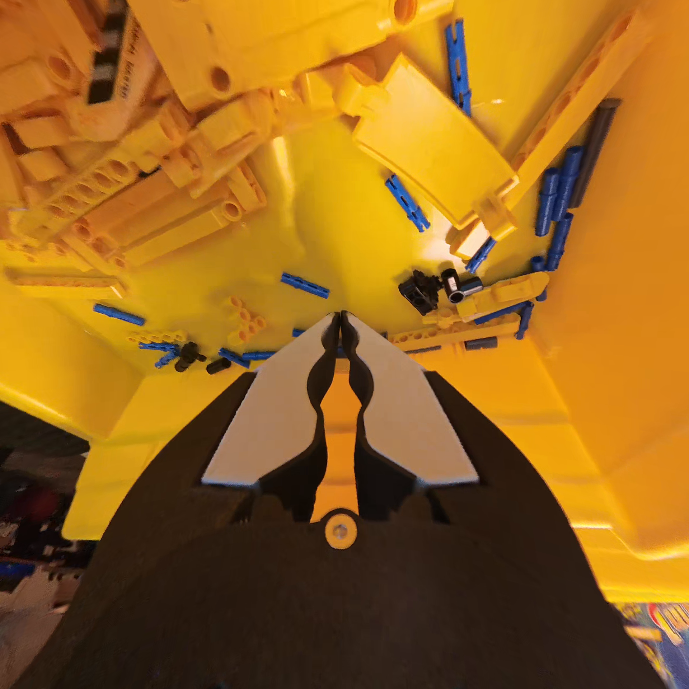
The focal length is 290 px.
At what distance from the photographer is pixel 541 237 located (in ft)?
0.387

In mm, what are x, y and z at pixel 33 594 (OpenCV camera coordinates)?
(-3115, 2504, 2892)

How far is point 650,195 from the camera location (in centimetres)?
8.0

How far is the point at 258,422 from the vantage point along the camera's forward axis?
77 mm

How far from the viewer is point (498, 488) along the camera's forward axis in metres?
0.063

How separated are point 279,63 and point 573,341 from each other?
143 millimetres

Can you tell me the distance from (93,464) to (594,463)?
0.271 m

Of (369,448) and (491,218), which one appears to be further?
(491,218)

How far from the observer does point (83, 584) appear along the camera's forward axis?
0.048 m

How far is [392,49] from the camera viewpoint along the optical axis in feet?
0.258

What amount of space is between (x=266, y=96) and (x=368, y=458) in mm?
102

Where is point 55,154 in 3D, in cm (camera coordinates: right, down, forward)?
(-10.2, -6.7, 10.2)

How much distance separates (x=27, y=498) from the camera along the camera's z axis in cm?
291.0

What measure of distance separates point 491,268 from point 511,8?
0.081 metres

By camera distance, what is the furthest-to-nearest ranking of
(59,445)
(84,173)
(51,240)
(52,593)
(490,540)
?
(52,593), (59,445), (51,240), (84,173), (490,540)

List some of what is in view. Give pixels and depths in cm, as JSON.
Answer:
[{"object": "short blue pin", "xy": [305, 285], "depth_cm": 13.7}]

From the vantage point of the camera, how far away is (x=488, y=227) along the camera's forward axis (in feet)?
0.335
